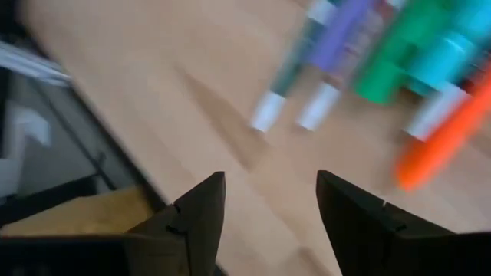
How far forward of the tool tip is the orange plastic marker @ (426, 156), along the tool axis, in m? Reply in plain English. Moving straight along its axis, the tool tip reaches the level of the orange plastic marker @ (426, 156) after 0.024m.
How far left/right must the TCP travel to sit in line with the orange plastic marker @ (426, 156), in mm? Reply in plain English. The side-to-side move that centers the gripper on the orange plastic marker @ (426, 156) is 84mm to the right.
